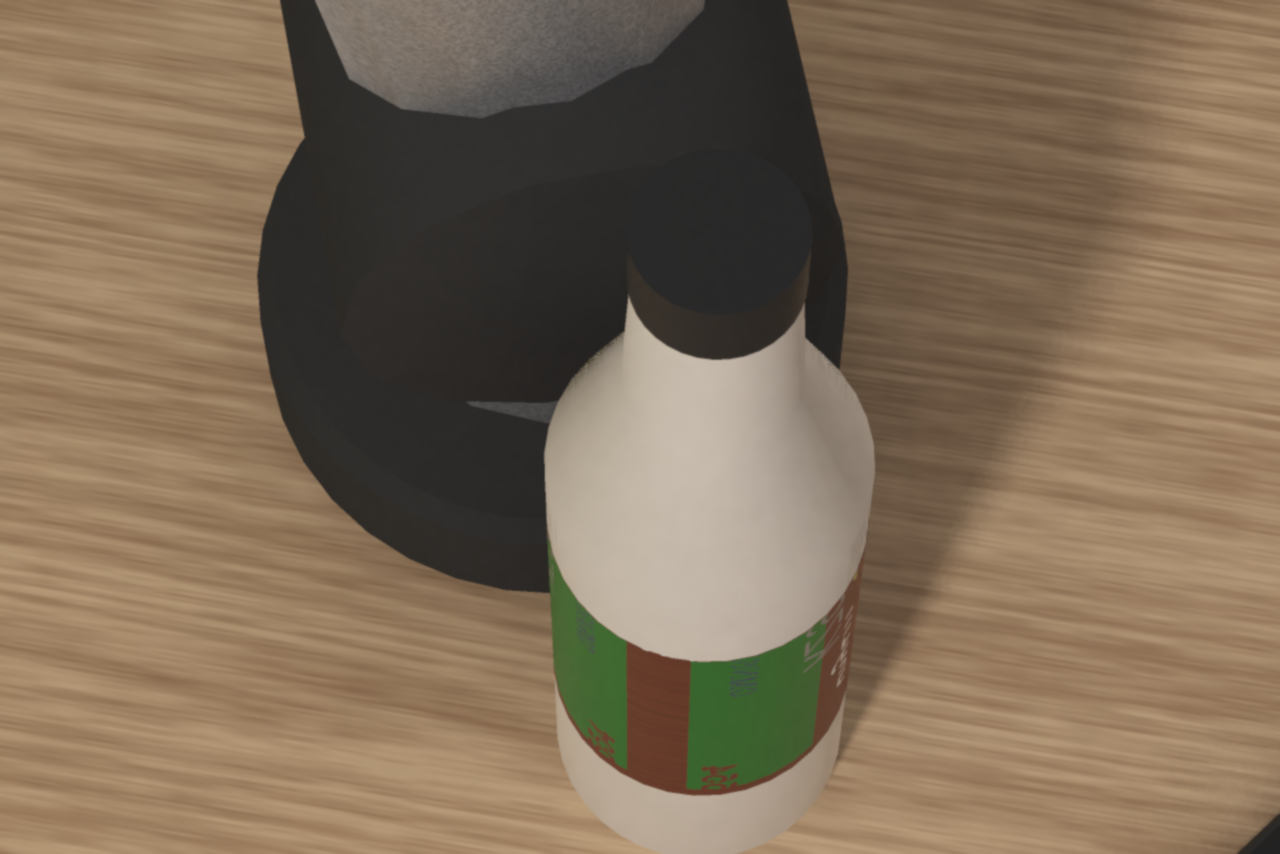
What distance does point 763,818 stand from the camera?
86.4cm

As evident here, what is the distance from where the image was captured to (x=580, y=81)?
0.750 meters

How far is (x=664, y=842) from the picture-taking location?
0.872 m

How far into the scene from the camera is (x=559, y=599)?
0.795 meters

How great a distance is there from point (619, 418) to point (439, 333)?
0.075 meters

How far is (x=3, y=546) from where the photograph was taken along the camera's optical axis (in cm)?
90.7

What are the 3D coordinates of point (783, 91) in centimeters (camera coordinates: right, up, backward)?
(2.6, 6.2, -77.9)

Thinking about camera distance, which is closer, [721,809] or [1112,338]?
[721,809]

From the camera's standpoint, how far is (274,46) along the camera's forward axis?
95.7cm

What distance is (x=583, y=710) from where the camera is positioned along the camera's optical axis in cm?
83.0

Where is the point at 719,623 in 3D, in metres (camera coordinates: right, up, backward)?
(0.014, -0.035, -0.756)

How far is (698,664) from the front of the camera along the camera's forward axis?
2.541 ft

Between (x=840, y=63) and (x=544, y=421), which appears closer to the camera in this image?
(x=544, y=421)

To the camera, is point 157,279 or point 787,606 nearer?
point 787,606

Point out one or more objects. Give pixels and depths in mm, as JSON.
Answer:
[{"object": "bottle", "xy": [707, 524], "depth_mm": 735}]

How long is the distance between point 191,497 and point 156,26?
0.117m

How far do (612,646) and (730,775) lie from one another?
6.2cm

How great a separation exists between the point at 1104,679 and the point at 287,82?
0.229 meters
